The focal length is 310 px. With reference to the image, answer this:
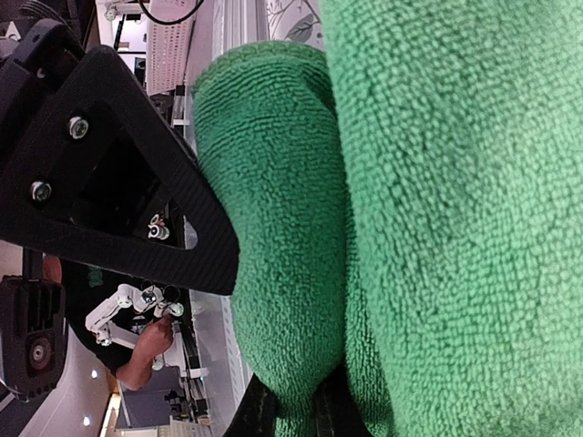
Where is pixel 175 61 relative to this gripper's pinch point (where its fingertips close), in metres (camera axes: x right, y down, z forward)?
(-0.302, -0.448, 0.596)

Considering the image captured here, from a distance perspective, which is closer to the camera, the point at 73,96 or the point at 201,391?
the point at 73,96

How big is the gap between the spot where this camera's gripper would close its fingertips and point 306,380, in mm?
23

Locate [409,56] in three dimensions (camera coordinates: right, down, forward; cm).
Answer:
(2.3, -3.1, 5.2)

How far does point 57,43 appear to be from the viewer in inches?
2.56

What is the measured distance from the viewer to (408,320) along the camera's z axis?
62 mm

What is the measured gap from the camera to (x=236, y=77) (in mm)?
75

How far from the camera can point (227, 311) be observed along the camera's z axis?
0.934 feet

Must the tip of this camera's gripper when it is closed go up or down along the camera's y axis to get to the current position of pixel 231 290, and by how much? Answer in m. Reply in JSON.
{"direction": "up", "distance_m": 0.033}

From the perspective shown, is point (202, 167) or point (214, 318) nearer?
point (202, 167)

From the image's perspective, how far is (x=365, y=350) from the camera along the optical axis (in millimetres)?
72

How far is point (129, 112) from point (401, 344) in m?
0.09

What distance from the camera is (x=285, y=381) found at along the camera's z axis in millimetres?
72

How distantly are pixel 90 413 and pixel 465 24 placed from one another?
15.975 feet

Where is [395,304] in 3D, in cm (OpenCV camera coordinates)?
(2.2, 1.9, 6.3)

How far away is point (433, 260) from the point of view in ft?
0.20

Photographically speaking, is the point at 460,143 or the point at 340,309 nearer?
the point at 460,143

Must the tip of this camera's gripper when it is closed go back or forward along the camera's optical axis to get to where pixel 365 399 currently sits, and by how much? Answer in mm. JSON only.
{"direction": "back", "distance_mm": 22}

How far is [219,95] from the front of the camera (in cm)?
7.7

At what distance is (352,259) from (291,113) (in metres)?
0.04

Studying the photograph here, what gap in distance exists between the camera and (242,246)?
0.247 ft

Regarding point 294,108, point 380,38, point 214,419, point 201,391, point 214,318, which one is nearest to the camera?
point 380,38

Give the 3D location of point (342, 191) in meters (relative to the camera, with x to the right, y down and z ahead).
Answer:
(0.012, -0.006, 0.076)

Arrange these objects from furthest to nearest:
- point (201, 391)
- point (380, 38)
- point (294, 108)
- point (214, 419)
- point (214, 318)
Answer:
point (201, 391) > point (214, 419) > point (214, 318) > point (294, 108) > point (380, 38)

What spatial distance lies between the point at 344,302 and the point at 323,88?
5.6 cm

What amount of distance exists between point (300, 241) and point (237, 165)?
24mm

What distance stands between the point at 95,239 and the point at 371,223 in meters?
0.07
